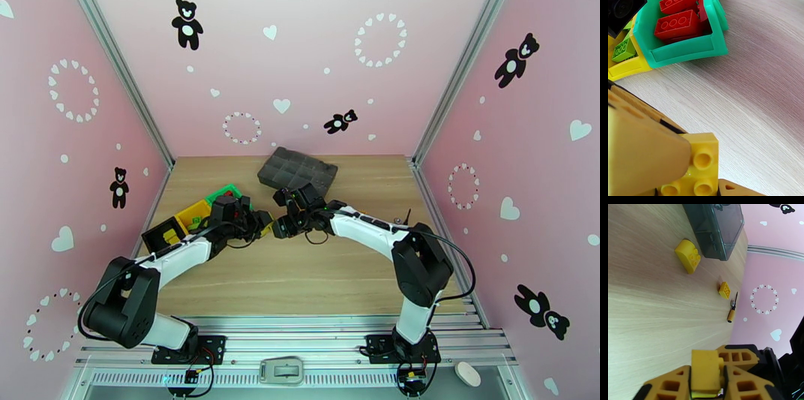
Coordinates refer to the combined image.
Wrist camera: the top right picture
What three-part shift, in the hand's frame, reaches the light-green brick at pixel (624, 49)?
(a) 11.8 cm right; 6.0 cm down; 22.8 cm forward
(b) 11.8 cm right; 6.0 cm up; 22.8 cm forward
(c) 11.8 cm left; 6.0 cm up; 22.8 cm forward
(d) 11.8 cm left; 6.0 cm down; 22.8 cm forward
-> c
